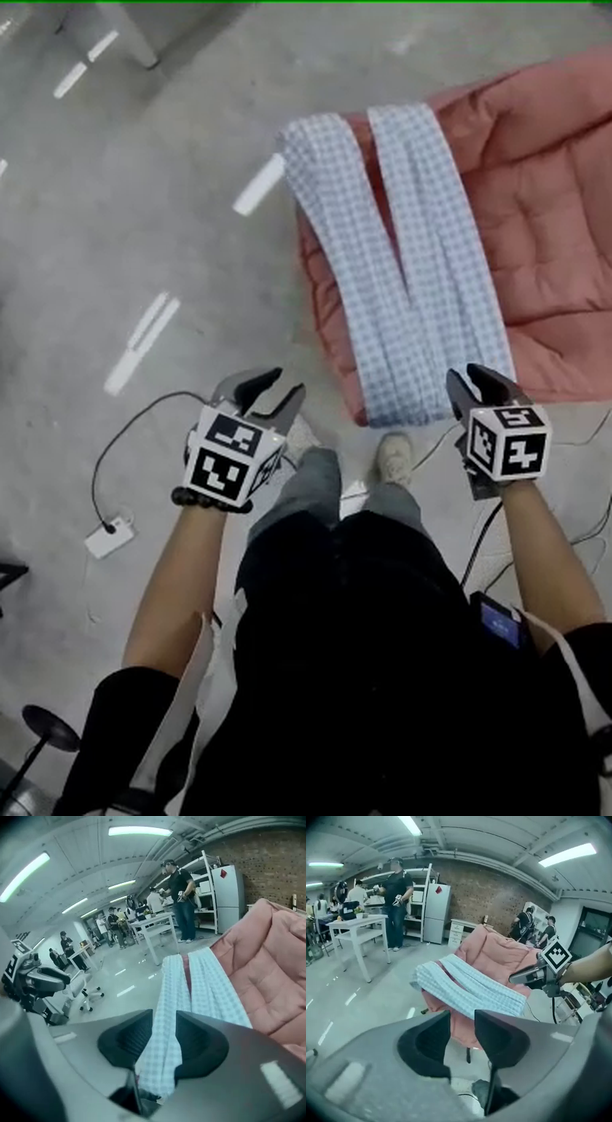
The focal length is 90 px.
The estimated depth of point column 156, row 932 from the camera is 1.41 m.
The z-distance from the camera to point column 126, row 990 is 1.42 m.
Point column 118, row 1005 appears at a camera distance of 1.23 m.
Point column 214, row 897 appears at a camera distance of 1.35 m.
The z-distance from the camera to the checked cloth at column 212, row 983 is 0.29 m.
Point column 121, row 974 sits 1.89 m from the camera.
Along the camera's viewing axis, point column 124, row 976 is 1.78 m out.
